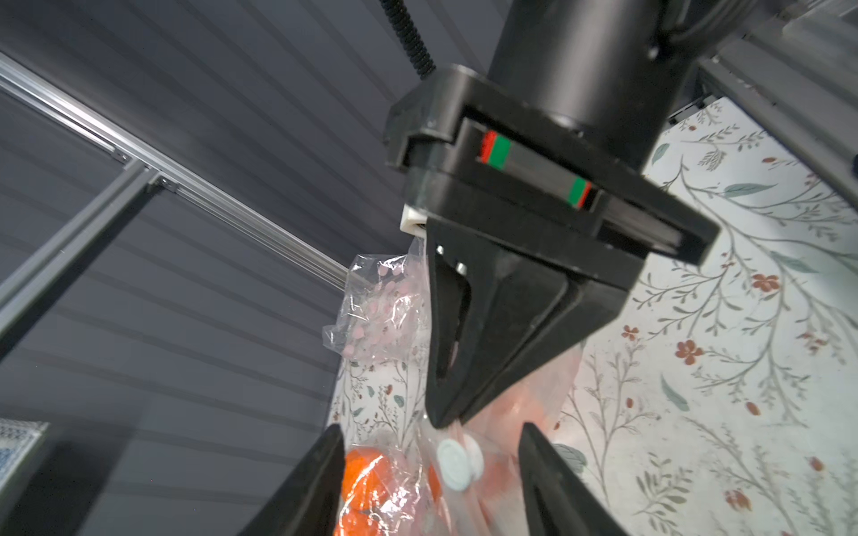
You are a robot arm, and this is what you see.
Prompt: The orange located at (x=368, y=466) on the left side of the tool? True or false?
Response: True.

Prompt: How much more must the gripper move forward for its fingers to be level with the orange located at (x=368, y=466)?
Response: 17 cm.

